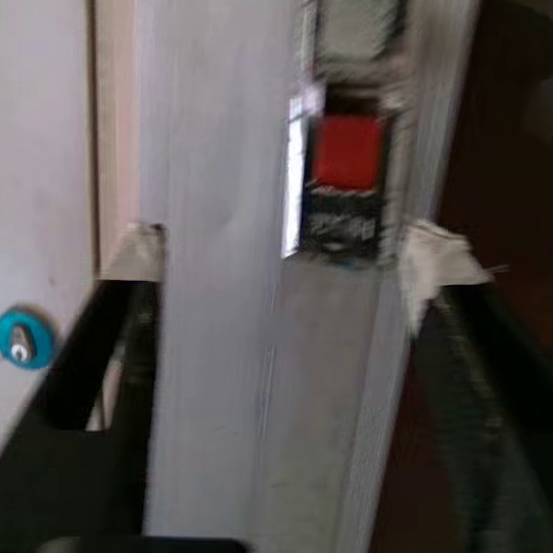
Can you estimate how wide the red latch actually is? Reply in plain English.
=> The estimated width of the red latch is 0.015 m.
Give me the depth of the red latch. Reply in plain English.
=> Relative to the camera, the red latch sits at a depth of 0.140 m.
